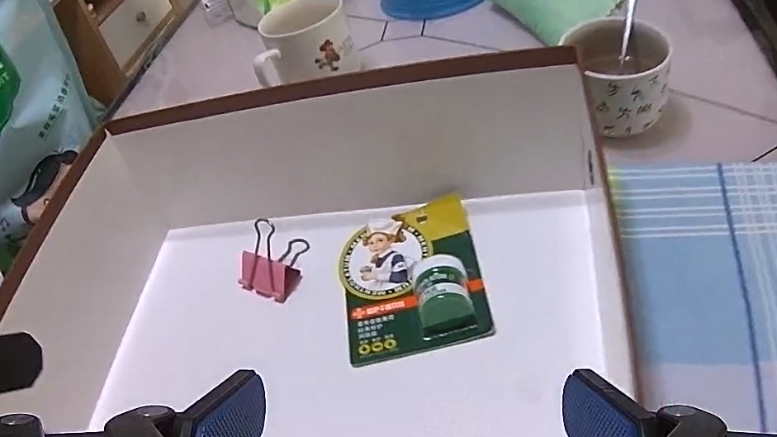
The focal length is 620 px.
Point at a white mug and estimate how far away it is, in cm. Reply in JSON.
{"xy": [311, 36], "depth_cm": 51.8}
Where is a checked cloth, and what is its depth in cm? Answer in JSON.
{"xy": [765, 272], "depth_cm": 33.9}
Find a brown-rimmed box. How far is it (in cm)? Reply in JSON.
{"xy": [355, 135], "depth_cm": 40.0}
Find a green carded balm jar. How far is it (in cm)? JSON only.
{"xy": [424, 291], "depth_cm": 35.5}
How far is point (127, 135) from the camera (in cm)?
41.9
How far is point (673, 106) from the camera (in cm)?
46.4
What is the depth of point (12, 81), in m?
0.38
